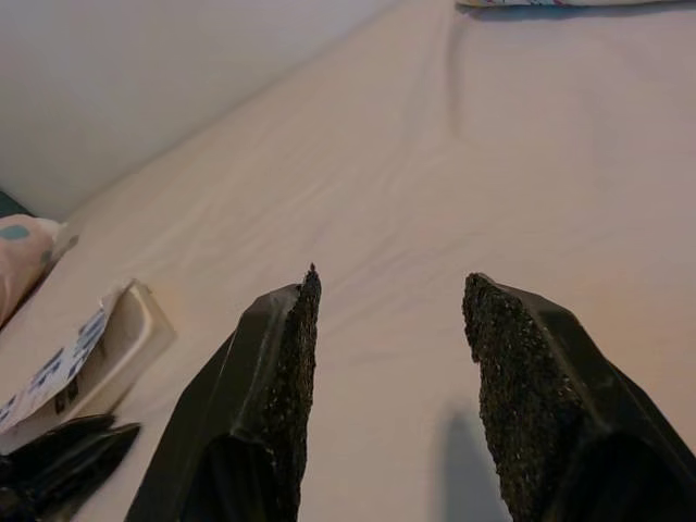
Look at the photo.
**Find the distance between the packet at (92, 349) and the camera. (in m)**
0.359 meters or so.

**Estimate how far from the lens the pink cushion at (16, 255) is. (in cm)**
Approximately 79.1 centimeters.

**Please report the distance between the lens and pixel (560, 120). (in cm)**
Maybe 25.2 centimeters.

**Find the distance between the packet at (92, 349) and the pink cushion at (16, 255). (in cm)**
The distance is about 58.2 centimeters.

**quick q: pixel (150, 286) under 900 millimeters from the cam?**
Yes.

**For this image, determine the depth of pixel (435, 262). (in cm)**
I'd estimate 22.1 centimeters.

